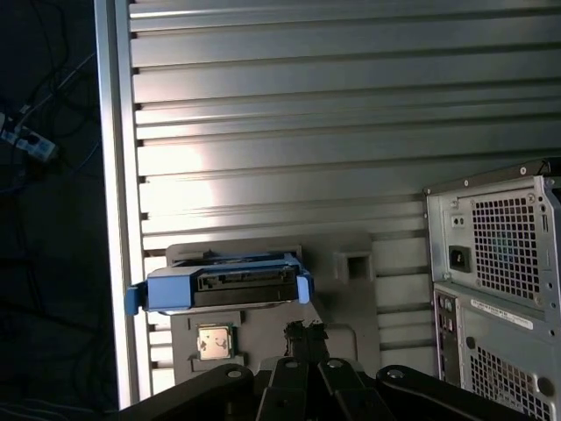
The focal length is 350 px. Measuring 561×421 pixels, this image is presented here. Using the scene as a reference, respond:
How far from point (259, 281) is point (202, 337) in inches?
6.58

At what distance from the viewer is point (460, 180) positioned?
296 mm

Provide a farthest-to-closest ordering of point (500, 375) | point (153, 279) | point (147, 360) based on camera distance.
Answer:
point (147, 360), point (500, 375), point (153, 279)

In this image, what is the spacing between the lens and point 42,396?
114.2 centimetres

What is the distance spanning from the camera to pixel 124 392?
363mm

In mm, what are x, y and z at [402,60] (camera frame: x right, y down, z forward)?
(134, -170, 378)

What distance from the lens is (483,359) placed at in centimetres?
28.3

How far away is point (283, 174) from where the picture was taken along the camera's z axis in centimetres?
37.3

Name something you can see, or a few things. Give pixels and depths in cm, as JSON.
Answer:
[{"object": "small processor chip", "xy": [213, 343], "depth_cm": 34.8}, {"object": "ribbed aluminium table", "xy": [306, 132], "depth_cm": 37.4}]

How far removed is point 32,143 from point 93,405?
2.939 feet

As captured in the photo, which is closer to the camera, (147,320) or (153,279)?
(153,279)

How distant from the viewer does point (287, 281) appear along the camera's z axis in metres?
0.217

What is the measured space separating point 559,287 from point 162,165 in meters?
0.349

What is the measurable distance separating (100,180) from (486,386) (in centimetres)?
119.5

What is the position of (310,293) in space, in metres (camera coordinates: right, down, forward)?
(0.018, 0.048, 0.211)

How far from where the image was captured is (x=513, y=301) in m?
0.261

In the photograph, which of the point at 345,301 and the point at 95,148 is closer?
the point at 345,301

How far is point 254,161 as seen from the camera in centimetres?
37.2
